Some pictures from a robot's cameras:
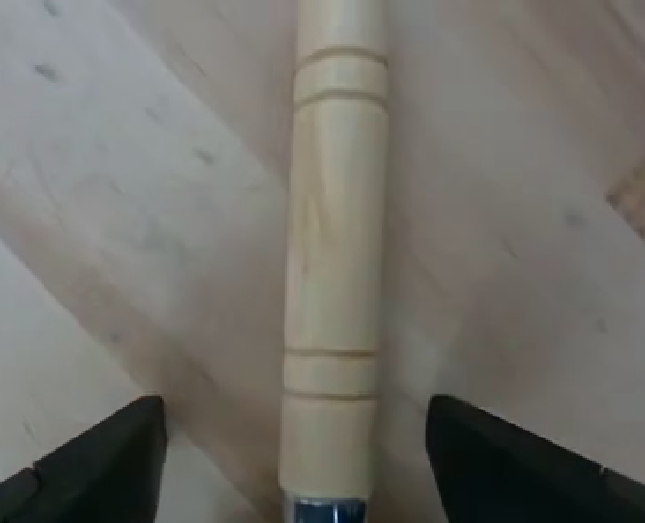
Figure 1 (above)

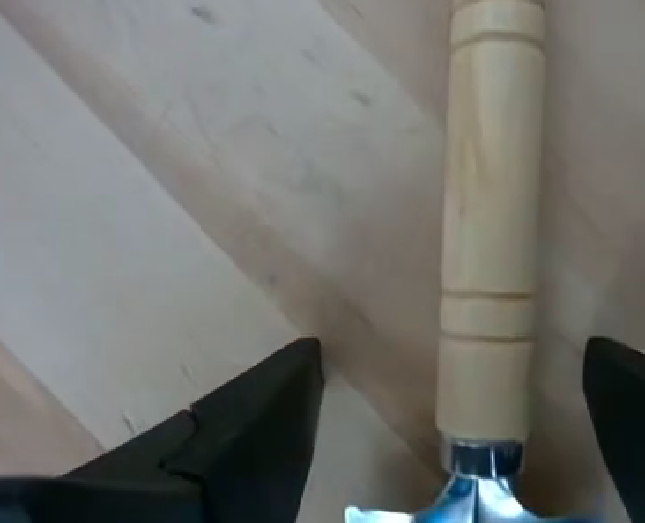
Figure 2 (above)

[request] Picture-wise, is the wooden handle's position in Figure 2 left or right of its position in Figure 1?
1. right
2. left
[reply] 1
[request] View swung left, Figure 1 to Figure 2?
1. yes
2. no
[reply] 1
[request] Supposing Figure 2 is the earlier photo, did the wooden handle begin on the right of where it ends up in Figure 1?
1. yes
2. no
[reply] 1
